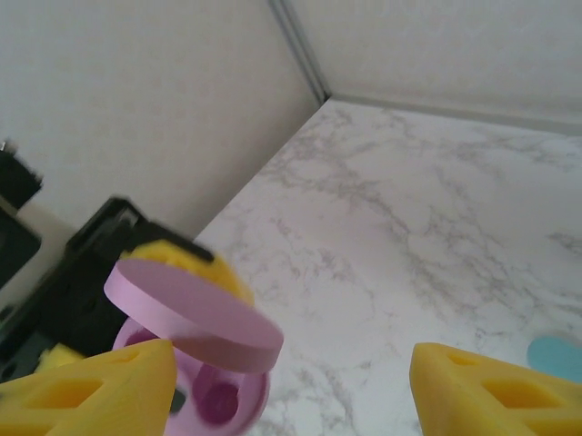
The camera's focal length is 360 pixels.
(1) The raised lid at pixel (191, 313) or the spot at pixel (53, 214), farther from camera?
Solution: The spot at pixel (53, 214).
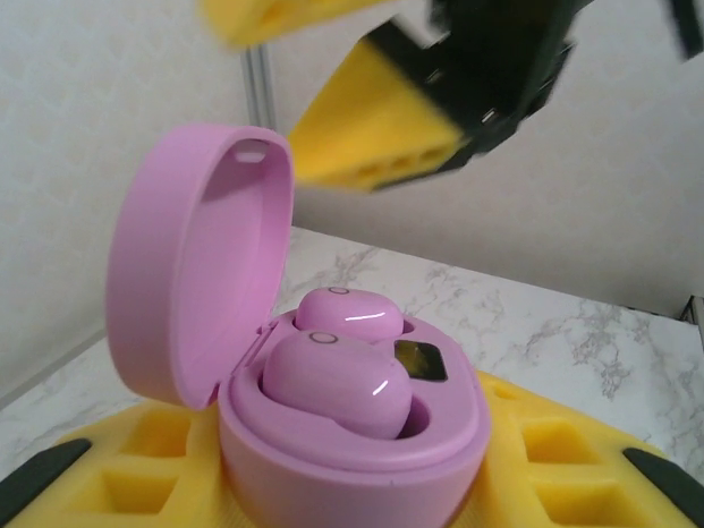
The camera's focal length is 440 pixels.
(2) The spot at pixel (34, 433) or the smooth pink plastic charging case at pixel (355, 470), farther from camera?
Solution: The spot at pixel (34, 433).
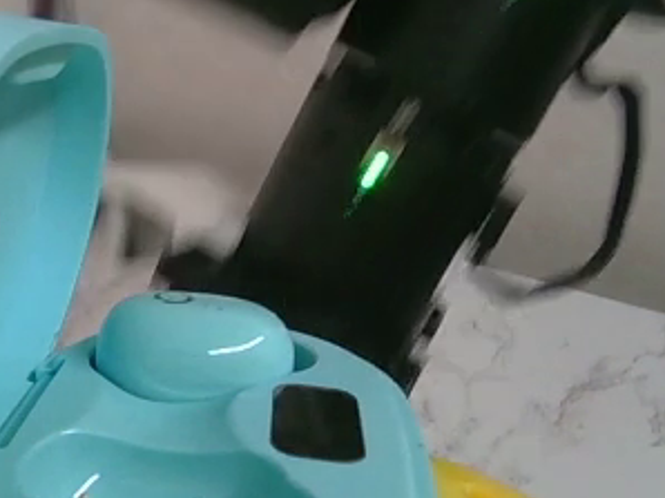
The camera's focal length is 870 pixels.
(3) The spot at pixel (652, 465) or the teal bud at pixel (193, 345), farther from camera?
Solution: The spot at pixel (652, 465).
